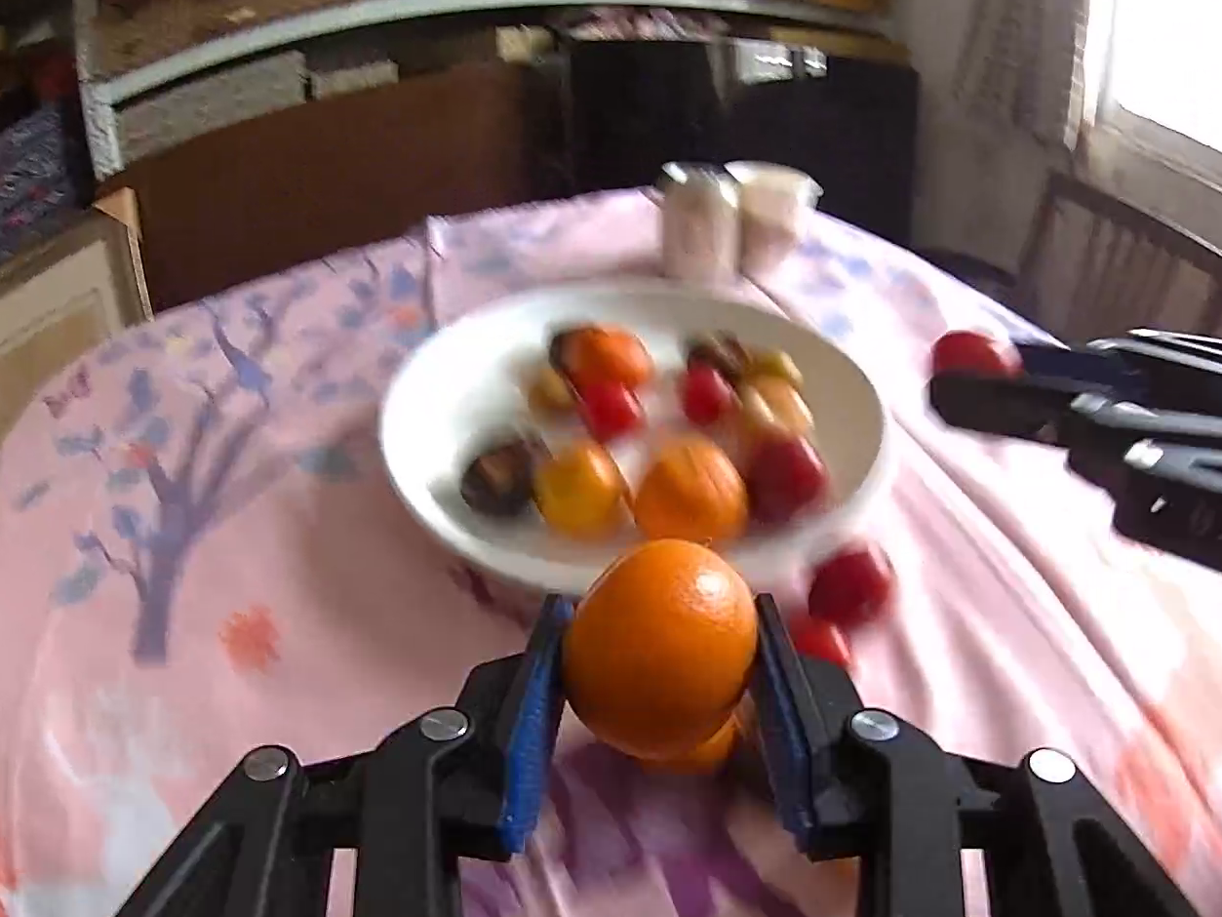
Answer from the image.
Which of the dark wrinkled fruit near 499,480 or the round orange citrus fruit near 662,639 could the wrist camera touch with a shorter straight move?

the round orange citrus fruit

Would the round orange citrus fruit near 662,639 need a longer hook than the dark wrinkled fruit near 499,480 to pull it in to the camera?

no

